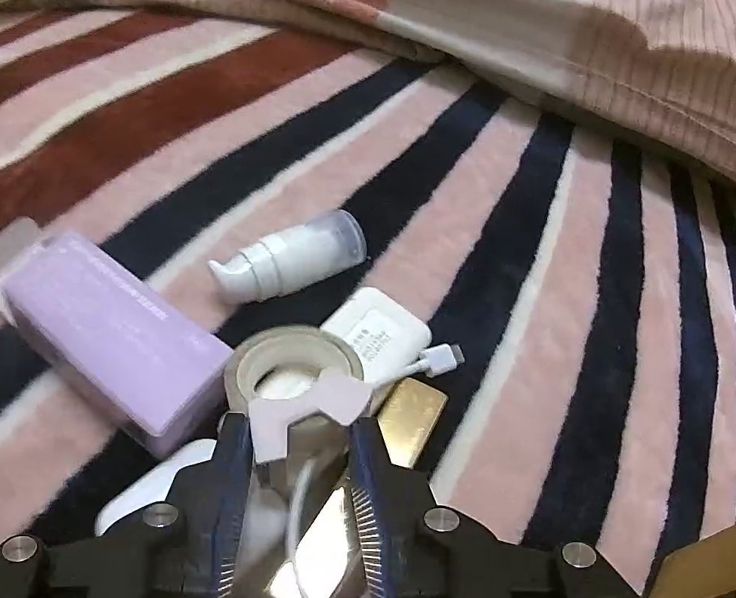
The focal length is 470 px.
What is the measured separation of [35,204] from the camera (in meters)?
0.185

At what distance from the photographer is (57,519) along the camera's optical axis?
4.34 inches

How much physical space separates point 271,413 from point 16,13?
22.86 inches

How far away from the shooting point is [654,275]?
26.0 centimetres

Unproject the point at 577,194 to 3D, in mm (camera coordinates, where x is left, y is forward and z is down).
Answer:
(-148, 297, -72)

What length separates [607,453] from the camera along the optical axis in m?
0.171

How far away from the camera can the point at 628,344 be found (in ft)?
0.702

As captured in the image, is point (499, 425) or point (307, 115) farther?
point (307, 115)

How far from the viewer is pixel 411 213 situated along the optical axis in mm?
237

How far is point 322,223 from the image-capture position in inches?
7.46

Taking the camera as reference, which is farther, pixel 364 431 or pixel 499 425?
pixel 499 425

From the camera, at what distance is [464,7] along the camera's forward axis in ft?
1.056

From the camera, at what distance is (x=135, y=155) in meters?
0.222

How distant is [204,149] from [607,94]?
1.015 ft

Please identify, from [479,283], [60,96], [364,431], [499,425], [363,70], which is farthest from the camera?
[363,70]

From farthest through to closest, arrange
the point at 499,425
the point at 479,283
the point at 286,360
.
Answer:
the point at 479,283
the point at 499,425
the point at 286,360

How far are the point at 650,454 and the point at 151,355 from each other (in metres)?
0.208

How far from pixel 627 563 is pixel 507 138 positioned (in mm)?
287

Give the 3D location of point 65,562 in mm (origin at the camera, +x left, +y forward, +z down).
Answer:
(50, 57, 45)

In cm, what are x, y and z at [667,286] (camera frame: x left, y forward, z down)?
(-19.6, 25.7, -0.9)

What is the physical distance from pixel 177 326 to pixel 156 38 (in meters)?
0.325

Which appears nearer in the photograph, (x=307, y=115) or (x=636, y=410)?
(x=636, y=410)

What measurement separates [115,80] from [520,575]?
0.354m
